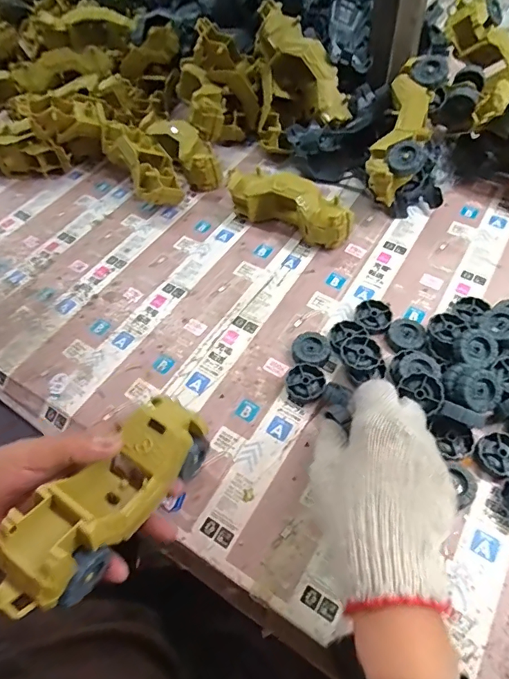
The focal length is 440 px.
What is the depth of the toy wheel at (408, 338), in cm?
45.9
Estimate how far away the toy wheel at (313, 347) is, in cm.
45.4
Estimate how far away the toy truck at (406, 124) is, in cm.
53.4
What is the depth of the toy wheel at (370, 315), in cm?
47.3
